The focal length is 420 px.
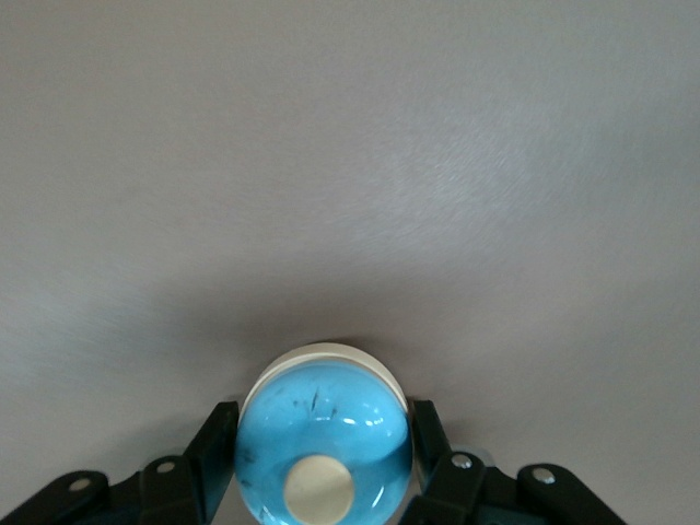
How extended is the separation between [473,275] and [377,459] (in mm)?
74

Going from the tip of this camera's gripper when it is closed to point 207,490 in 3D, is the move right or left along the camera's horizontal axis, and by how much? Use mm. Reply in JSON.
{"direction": "left", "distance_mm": 30}

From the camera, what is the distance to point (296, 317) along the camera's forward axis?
161 mm

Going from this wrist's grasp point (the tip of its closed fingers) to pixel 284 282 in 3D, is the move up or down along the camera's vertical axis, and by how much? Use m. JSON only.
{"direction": "up", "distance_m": 0.053}

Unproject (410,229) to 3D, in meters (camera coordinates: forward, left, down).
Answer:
(0.159, -0.022, -0.013)

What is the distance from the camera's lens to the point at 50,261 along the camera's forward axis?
0.535ft

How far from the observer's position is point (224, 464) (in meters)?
0.135

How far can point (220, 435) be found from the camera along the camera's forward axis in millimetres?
132

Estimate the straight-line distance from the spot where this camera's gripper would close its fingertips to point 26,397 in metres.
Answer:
0.117

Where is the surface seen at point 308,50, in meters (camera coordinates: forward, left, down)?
(0.158, 0.016, -0.080)

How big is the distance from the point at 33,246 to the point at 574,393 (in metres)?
0.215

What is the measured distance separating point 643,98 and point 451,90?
0.071 m

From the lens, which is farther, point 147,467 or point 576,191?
point 576,191

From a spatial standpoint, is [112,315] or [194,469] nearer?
[194,469]

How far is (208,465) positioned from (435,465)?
6.4cm

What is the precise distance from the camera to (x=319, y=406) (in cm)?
12.3

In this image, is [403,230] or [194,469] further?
[403,230]

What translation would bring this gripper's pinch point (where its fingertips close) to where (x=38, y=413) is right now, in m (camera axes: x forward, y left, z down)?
(0.000, 0.112, -0.001)

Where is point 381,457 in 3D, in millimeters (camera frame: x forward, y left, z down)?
(123, -8, 57)

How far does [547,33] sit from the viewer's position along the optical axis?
0.510 feet

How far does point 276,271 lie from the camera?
16.0cm

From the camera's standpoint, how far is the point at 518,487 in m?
0.104

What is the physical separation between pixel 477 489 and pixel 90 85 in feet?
0.621

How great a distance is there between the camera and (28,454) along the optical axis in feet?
0.539
